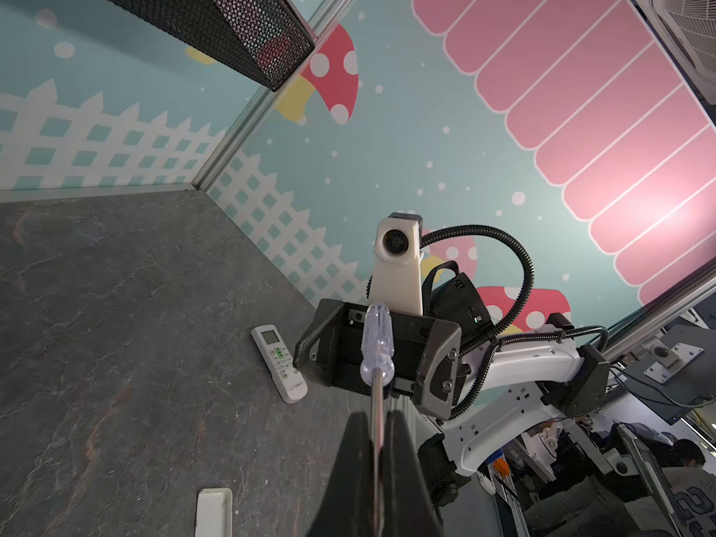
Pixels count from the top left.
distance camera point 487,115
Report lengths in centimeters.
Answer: 66.1 centimeters.
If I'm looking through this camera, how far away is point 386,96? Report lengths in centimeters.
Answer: Its depth is about 69.1 centimeters.
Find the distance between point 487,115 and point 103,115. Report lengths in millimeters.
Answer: About 716 millimeters.
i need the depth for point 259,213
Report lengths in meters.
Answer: Maybe 0.822 meters.
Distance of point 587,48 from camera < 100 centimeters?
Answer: Yes.
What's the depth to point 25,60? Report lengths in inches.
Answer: Depth: 13.9 inches.
